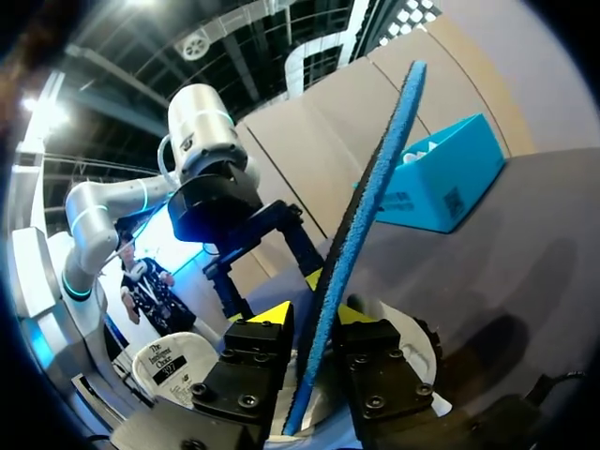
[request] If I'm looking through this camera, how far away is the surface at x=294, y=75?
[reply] 465.2 centimeters
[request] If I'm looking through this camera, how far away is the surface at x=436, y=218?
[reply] 30.6 centimeters
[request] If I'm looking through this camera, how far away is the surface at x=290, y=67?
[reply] 425.9 centimeters
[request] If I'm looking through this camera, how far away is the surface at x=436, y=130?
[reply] 145.6 centimeters
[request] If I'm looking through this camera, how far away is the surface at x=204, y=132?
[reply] 18.8 centimeters
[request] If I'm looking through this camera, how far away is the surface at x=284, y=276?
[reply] 77.1 centimeters
